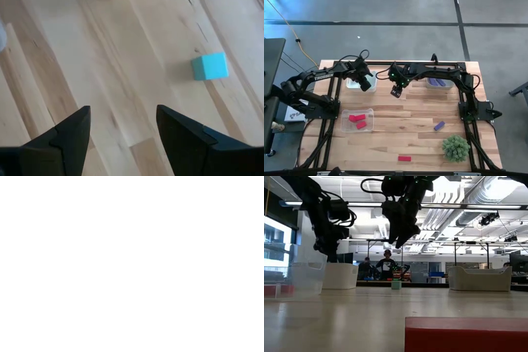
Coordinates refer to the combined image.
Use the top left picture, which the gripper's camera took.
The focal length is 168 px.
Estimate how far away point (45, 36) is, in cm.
25.9
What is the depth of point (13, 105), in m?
0.260
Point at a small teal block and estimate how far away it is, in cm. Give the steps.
Location: (210, 67)
Edges: (207, 54), (211, 79)
Size in pixels = √((211 − 207)² + (79 − 54)²) = 25 px
Real size ≈ 3.1 cm
Distance from the camera = focal length × real size ÷ size in pixels = 168 × 3.1 ÷ 25 = 20.8 cm
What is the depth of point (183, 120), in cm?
8.1
